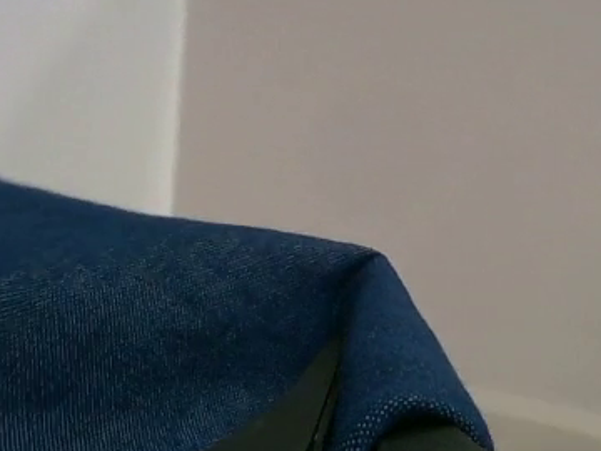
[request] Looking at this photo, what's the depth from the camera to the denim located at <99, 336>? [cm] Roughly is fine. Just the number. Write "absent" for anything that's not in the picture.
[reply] 18
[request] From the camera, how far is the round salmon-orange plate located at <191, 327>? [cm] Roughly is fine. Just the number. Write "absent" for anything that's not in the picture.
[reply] absent
